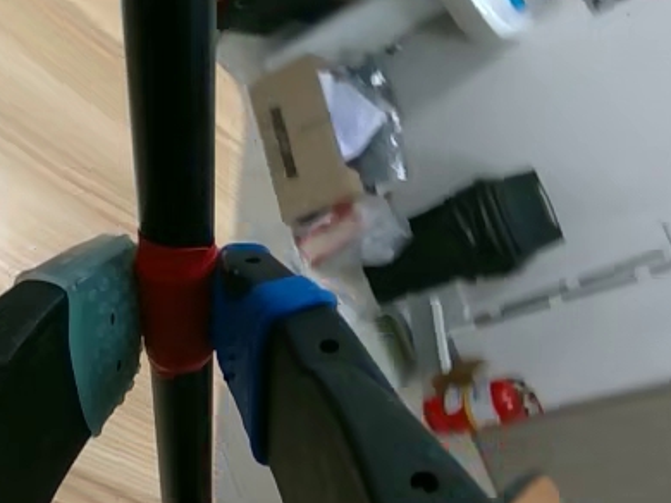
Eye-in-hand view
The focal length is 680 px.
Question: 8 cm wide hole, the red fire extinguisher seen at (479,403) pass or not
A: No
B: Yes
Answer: A

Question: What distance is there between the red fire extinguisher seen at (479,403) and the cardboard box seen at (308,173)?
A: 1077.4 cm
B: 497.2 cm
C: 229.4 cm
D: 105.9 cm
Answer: D

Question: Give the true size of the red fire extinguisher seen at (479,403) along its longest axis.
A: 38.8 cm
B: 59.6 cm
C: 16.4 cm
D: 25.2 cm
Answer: A

